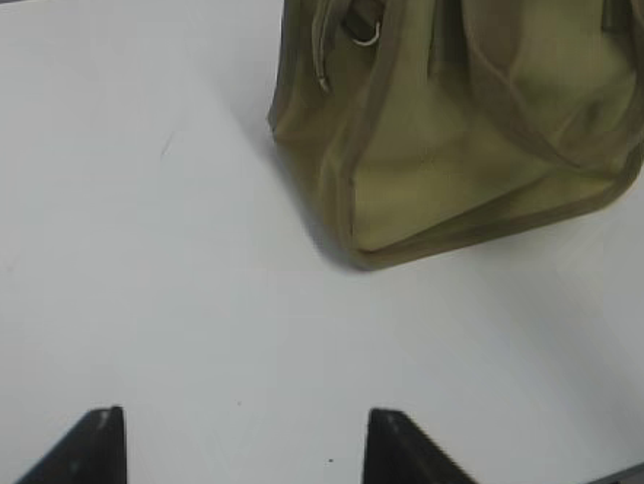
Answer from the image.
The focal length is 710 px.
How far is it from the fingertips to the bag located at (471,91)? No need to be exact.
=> 31 cm
